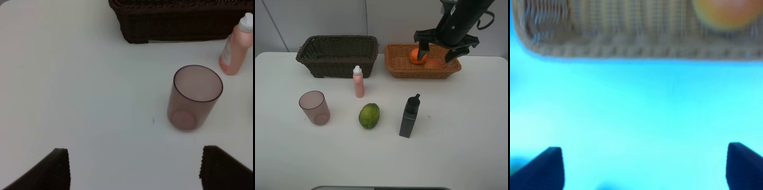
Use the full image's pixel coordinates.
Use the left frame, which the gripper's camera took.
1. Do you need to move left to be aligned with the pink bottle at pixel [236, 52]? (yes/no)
No.
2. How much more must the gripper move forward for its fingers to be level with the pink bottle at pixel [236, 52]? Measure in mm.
327 millimetres.
